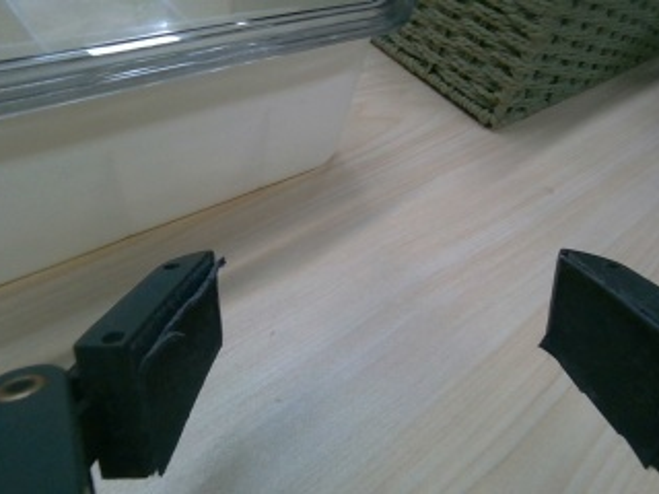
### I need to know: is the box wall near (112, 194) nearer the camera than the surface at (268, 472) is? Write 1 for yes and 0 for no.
0

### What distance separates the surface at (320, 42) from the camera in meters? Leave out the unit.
0.145

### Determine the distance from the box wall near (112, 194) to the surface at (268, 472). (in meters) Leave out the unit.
0.103

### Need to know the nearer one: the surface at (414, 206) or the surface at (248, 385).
surface at (248, 385)

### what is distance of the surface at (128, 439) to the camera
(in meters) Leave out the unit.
0.067

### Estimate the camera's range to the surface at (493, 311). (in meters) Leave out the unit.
0.183

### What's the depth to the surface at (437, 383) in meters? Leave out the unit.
0.158

